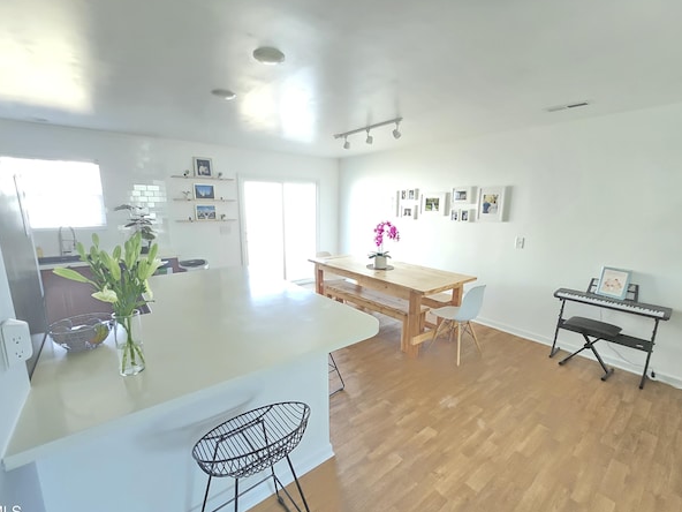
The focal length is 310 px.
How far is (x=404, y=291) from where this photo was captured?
3.20 meters

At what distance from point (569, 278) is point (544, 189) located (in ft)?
3.13

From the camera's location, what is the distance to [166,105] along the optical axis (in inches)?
106

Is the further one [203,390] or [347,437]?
[347,437]

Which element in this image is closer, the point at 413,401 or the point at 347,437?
the point at 347,437

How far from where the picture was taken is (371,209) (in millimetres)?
5338

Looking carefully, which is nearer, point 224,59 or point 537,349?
point 224,59

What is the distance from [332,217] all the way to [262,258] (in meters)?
1.58

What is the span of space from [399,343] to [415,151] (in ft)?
8.82

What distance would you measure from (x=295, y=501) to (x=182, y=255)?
3.77m

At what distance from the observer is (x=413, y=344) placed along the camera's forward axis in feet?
10.3

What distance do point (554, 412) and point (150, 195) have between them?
490 centimetres

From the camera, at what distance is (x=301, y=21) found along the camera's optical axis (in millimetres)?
1418

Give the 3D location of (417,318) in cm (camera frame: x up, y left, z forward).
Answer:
(-63, -77, 312)

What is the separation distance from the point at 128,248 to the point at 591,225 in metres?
3.66

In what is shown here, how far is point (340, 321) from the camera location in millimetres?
1554

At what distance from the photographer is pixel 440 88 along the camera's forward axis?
219 cm

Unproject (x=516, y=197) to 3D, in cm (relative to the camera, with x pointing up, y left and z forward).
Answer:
(65, -198, 348)

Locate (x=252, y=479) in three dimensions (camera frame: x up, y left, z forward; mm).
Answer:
(-1146, 451, 1600)

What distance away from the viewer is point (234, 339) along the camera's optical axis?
1.36 metres

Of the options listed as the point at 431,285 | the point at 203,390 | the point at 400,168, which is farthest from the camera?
the point at 400,168

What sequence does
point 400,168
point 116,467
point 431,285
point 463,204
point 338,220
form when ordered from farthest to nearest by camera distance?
point 338,220 > point 400,168 > point 463,204 > point 431,285 > point 116,467

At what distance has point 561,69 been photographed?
1.86 m
